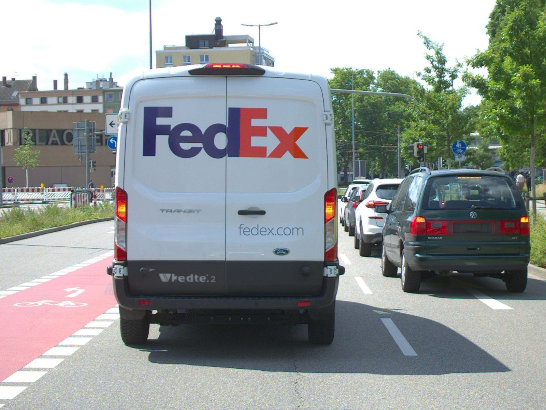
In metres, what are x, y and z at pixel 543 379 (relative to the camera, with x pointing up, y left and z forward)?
(-1.37, -2.14, 9.24)

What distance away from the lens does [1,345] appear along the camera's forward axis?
11.0 m

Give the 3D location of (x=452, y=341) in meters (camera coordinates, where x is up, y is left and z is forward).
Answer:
(-1.33, -1.76, 11.45)

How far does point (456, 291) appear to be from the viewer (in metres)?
16.7

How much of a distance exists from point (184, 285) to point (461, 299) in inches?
268

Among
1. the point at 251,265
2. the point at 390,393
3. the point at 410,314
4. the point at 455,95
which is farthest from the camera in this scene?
the point at 455,95

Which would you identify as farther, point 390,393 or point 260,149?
point 260,149

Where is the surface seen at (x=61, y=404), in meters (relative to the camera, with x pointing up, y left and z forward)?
(-1.36, 1.46, 8.07)

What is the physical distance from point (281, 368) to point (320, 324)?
0.53 m

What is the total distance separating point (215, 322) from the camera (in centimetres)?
1085

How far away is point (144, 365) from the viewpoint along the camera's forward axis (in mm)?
9936

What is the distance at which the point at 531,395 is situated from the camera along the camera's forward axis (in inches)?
337

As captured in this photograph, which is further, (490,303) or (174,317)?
(490,303)

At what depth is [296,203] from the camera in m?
9.89

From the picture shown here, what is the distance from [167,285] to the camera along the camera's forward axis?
9.86 m

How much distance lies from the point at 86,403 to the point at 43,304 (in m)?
6.76

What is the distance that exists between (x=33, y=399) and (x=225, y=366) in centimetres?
202

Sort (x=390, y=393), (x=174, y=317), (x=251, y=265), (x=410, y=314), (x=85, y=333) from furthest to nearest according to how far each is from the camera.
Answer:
(x=410, y=314) > (x=85, y=333) > (x=174, y=317) > (x=251, y=265) > (x=390, y=393)

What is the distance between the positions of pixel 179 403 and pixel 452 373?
2.48 metres

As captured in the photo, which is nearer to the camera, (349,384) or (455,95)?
(349,384)

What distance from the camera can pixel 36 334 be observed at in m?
11.8

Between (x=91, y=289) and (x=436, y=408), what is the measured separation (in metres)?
9.59

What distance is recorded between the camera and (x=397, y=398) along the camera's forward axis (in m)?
8.35
